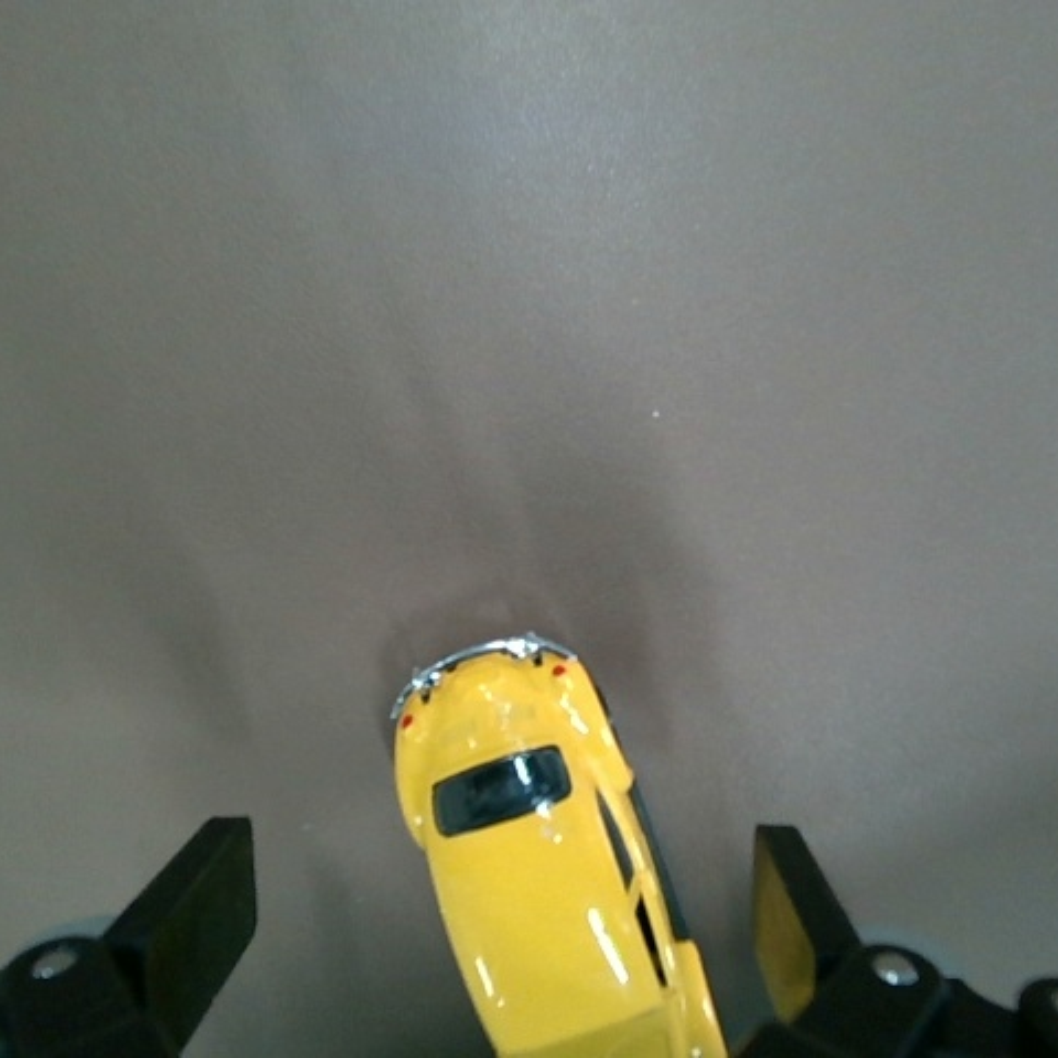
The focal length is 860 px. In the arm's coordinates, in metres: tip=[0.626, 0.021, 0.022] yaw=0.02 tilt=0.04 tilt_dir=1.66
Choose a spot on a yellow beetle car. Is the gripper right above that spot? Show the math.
Yellow beetle car: at (514, 783)
Where the gripper would land: (511, 842)
Error right in the image ≈ 0.000 m
Error up in the image ≈ 0.014 m
Image right, in the arm's axes = (cos(yaw), sin(yaw)) = (cos(0.02), sin(0.02)) = (1.000, 0.020)
Image up, in the arm's axes = (-sin(yaw), cos(yaw)) = (-0.020, 1.000)
Move = error right · image right + error up · image up = 0.000 · (1.000, 0.020) + 0.014 · (-0.020, 1.000) = (0.000, 0.014) m
Target = tip + move = (0.626, 0.021) + (0.000, 0.014) = (0.626, 0.035) m
Distance to move = √(0.000² + 0.014²) = 0.014 m
Lined up (within 0.02 m)? 0.014 < 0.02, so yes
